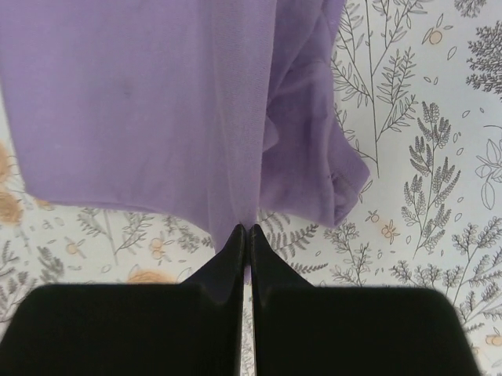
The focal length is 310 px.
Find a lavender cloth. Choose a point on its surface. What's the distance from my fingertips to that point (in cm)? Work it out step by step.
Where the fingertips would meet: pixel (248, 231), depth ≈ 14.9 cm
Lavender cloth: pixel (187, 109), depth ≈ 20.6 cm
Forward = object depth - fingertip depth = 20.6 - 14.9 = 5.7 cm
Right of the fingertips ≈ -4.2 cm
Down from the fingertips ≈ -7.4 cm
Straight-line distance = sqrt(forward^2 + right^2 + down^2) = sqrt(5.7^2 + (-4.2)^2 + (-7.4)^2) = 10.2 cm
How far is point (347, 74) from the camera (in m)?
0.201
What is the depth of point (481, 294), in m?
0.233
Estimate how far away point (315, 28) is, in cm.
18.7
